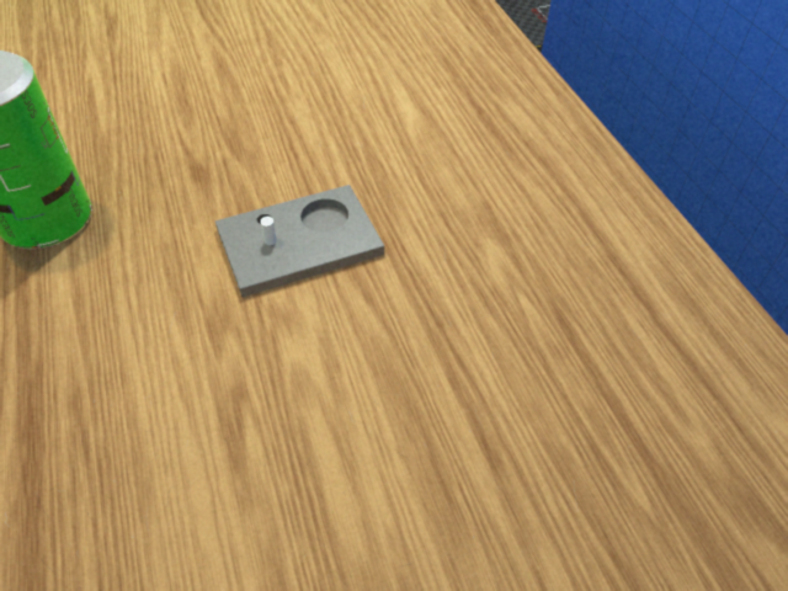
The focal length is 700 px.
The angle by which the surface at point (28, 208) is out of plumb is 0 degrees.
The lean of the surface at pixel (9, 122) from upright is 0 degrees.
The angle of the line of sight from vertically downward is 40 degrees.
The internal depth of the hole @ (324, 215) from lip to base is 0.008 meters.
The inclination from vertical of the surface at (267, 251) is 89 degrees.
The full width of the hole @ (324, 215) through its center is 0.035 meters.
